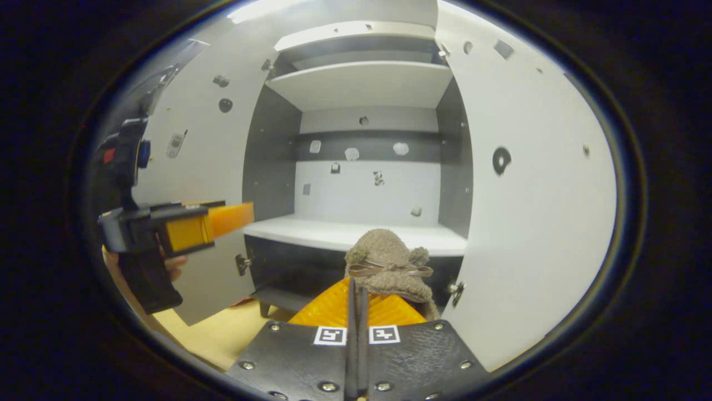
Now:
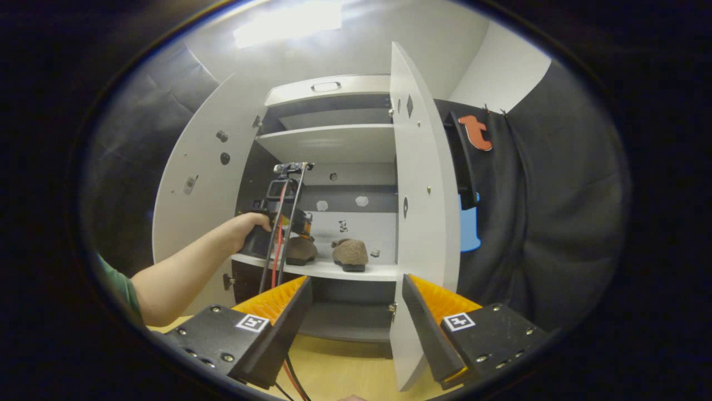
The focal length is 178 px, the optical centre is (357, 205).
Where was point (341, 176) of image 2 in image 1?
[374, 120]
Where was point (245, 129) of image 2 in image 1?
[251, 73]
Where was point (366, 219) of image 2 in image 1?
[406, 170]
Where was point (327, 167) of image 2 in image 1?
[356, 110]
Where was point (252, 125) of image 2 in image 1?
[261, 68]
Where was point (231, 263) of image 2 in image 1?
[244, 238]
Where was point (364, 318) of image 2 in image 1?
hidden
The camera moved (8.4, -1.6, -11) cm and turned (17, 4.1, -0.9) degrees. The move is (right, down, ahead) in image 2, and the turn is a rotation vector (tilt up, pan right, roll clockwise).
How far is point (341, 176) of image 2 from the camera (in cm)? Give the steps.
Same point in image 1: (374, 120)
Lens distortion: too large to triangulate
Depth ≈ 72.7 cm
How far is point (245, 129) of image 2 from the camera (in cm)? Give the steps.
Same point in image 1: (251, 73)
Lens distortion: too large to triangulate
Depth ≈ 44.9 cm
